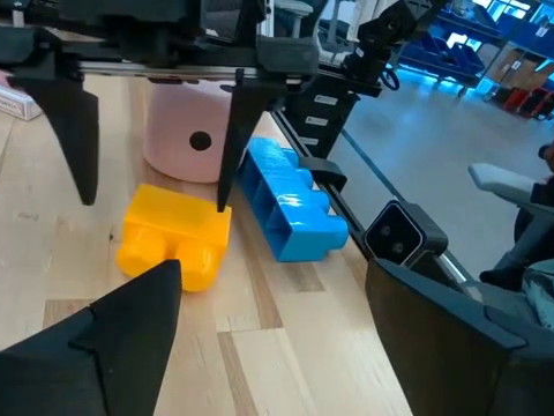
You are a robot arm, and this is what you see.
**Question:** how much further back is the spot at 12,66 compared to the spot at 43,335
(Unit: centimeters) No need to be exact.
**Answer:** It's 12 centimetres farther away.

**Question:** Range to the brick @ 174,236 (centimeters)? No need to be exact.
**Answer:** It's roughly 22 centimetres from the lens.

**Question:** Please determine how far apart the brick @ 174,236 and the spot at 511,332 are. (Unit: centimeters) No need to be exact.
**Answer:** Roughly 18 centimetres in a straight line.

